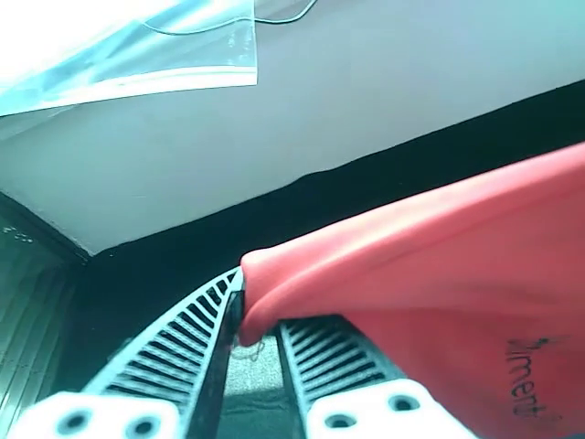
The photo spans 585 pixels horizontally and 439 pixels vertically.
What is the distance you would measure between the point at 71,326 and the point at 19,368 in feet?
0.302

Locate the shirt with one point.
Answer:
(440, 273)

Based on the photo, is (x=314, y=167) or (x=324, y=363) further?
(x=314, y=167)

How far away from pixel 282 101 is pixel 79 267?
499 mm

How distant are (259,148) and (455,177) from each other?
0.940 ft

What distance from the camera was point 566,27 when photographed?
52.2 cm

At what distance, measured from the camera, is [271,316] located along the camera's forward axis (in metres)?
0.110

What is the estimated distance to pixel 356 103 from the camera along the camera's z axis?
594 mm

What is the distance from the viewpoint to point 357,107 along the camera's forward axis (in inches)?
23.53

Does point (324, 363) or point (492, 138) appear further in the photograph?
point (492, 138)

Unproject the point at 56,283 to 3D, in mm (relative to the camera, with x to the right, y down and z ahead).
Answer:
(-395, 122, 728)

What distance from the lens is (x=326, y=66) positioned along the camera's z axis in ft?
1.819

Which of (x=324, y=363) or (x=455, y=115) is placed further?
(x=455, y=115)

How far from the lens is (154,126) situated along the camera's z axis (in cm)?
61.0

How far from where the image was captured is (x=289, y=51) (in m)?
0.539

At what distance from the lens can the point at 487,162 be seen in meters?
0.565

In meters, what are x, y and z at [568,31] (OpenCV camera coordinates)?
(0.363, -0.231, 0.525)

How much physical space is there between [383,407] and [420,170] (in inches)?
22.34
